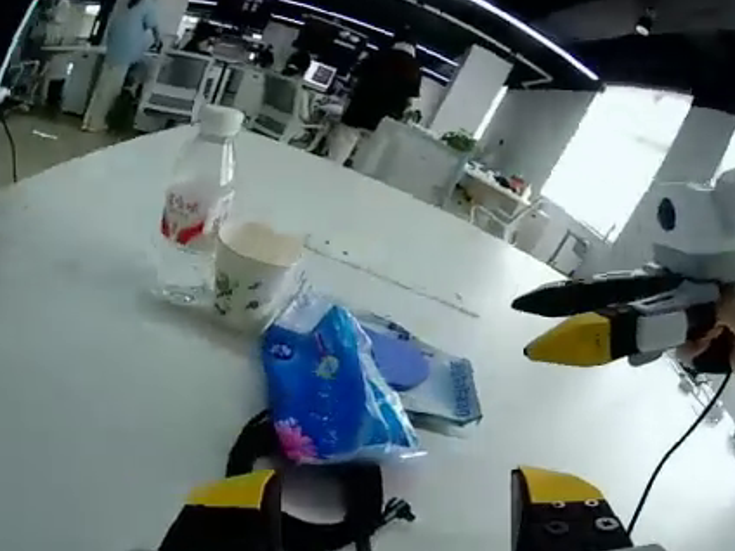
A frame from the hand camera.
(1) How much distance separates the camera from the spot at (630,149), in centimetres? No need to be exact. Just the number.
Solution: 285
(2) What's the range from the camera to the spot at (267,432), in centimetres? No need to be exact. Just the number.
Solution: 22
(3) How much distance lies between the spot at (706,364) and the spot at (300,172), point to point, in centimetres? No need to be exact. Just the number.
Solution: 82
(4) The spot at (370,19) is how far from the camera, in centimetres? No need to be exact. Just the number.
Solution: 488
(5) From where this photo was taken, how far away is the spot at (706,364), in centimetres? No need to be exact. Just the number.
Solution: 18
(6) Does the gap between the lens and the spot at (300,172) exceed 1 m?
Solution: No.
